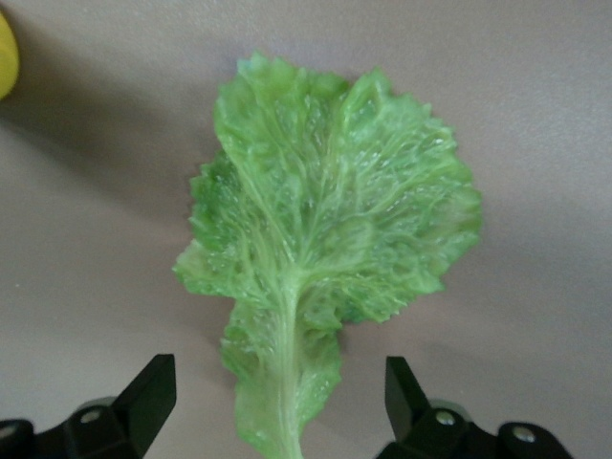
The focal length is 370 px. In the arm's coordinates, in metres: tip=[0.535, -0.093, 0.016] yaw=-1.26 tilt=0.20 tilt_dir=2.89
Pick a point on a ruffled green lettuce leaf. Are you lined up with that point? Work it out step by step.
Ruffled green lettuce leaf: at (330, 229)
Going straight down, the gripper lands at: (283, 365)
Error right in the image ≈ 0.020 m
Error up in the image ≈ 0.064 m
Image right, in the arm's axes = (cos(yaw), sin(yaw)) = (cos(-1.26), sin(-1.26)) = (0.306, -0.952)
Image up, in the arm's axes = (-sin(yaw), cos(yaw)) = (0.952, 0.306)
Move = error right × image right + error up × image up = 0.020 × (0.306, -0.952) + 0.064 × (0.952, 0.306) = (0.067, 0.001) m
Goal = tip + move = (0.535, -0.093) + (0.067, 0.001) = (0.602, -0.092) m
Distance to move = √(0.067² + 0.001²) = 0.067 m
Lined up (within 0.02 m)? 0.067 ≥ 0.02, so no
